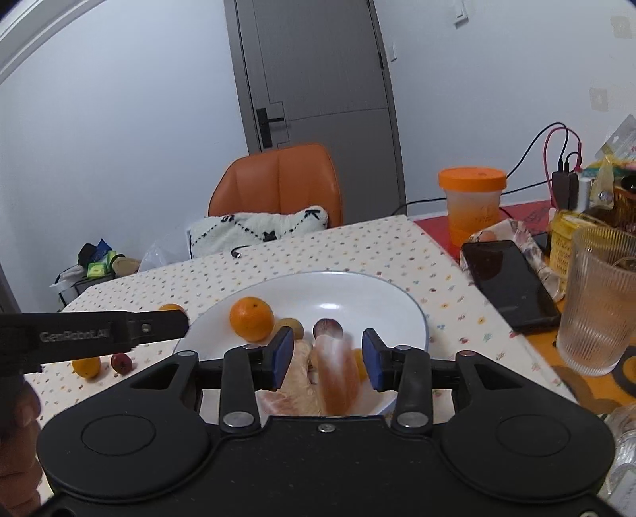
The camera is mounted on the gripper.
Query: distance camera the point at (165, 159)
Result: 151.9 centimetres
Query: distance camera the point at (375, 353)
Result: 10.3 centimetres
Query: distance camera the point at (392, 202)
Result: 182.3 centimetres
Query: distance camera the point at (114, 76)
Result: 122.8 centimetres
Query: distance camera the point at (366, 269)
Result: 38.4 centimetres
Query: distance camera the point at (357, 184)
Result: 175.0 centimetres
